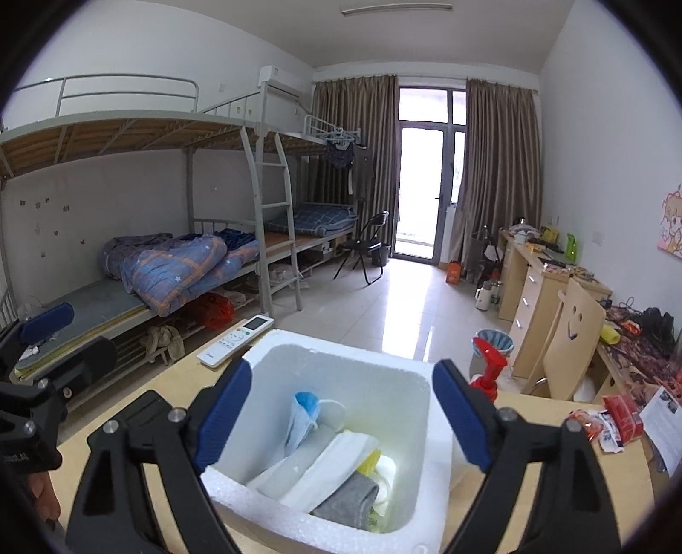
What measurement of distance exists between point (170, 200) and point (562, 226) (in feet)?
12.196

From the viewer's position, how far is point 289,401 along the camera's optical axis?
24.7cm

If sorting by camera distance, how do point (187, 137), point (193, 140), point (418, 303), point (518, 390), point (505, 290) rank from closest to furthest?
point (518, 390), point (187, 137), point (193, 140), point (505, 290), point (418, 303)

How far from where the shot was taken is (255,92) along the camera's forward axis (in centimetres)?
143.6

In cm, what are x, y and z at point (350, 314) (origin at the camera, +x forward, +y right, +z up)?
(213.8, 7.3, -19.5)

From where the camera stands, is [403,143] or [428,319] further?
[403,143]

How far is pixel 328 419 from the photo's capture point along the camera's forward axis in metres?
0.236

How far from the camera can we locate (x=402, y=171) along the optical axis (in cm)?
328.8

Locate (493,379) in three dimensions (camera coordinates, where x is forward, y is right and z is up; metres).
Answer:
(0.165, 0.114, -0.067)

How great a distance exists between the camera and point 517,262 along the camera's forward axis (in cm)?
188.9

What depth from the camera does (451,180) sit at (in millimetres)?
3038

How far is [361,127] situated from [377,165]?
610 mm

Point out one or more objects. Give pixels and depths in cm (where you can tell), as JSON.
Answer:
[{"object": "white remote control", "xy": [237, 341], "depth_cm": 46.4}, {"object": "wooden table", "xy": [509, 508]}, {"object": "white folded cloth", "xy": [328, 469], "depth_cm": 18.2}, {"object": "blue face mask", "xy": [305, 416], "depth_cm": 22.3}, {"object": "grey cloth", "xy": [350, 499], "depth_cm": 16.3}, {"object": "red spray nozzle", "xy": [488, 362], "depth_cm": 16.5}]

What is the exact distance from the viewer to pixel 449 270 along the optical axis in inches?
114.12

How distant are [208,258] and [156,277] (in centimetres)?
33.9

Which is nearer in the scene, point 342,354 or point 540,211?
point 342,354

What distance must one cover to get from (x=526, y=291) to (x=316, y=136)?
247.8 cm

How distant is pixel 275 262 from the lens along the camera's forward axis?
2.431 metres
